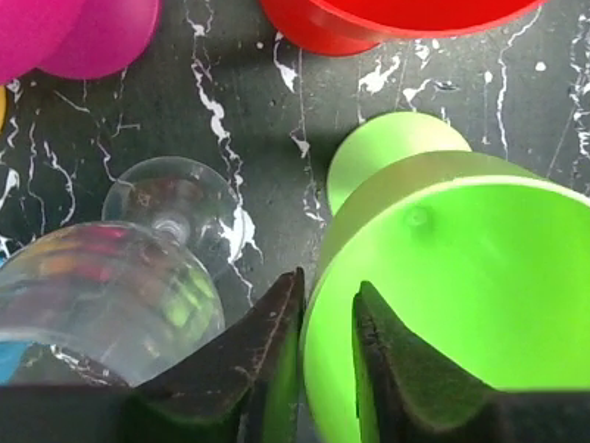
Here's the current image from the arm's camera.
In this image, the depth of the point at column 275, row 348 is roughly 3.8 inches.
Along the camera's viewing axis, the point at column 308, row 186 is 11.3 inches out.
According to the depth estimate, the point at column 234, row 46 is 10.5 inches from the camera.
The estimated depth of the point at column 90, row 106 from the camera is 10.7 inches.
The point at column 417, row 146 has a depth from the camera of 10.9 inches.
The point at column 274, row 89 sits 10.8 inches from the camera.
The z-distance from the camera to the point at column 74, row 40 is 10.3 inches.
